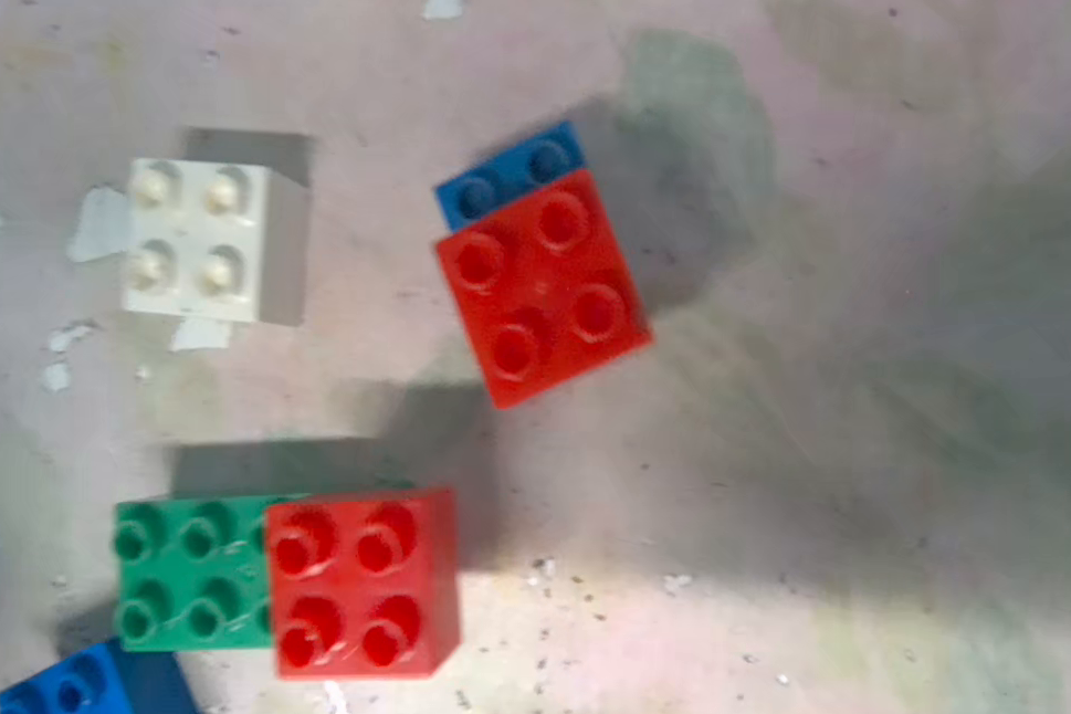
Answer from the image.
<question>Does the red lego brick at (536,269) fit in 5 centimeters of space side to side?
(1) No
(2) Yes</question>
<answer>2</answer>
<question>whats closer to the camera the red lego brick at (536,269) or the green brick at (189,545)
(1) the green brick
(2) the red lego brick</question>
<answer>2</answer>
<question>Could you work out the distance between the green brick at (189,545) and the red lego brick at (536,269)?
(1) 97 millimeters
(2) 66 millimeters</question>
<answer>1</answer>
